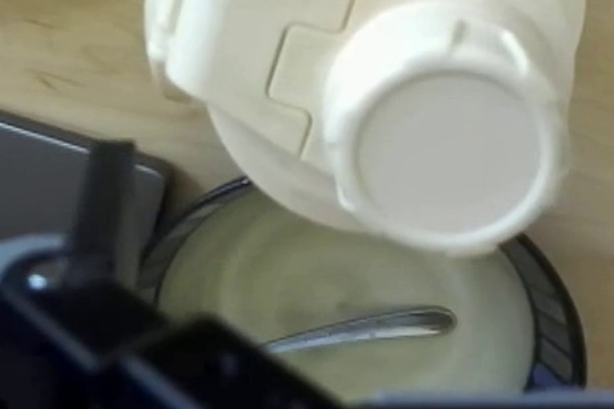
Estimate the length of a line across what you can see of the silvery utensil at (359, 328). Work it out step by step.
Actual span: about 8.6 cm
Edges: (270, 339), (455, 318)
Span in the image = sqrt((455 - 270)^2 + (339 - 318)^2) = 186 px
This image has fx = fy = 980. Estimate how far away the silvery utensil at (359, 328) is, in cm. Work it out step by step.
Distance = focal length * actual span / span in the image = 980 * 8.6 / 186 = 45.3 cm
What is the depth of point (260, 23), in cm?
17.4
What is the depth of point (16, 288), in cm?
11.2
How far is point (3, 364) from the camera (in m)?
0.112
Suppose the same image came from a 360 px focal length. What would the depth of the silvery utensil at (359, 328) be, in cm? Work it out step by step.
Distance = focal length * actual span / span in the image = 360 * 8.6 / 186 = 16.6 cm
